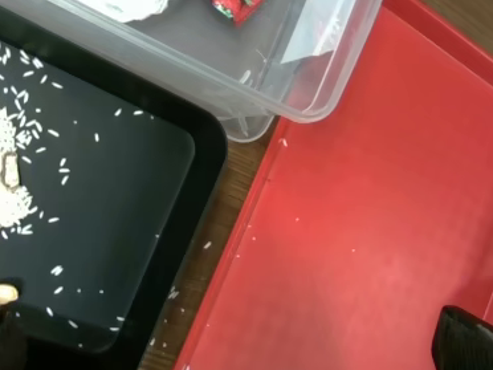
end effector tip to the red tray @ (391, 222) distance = 12 in
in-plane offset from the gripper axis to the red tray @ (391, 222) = 5 in right; 5 in down
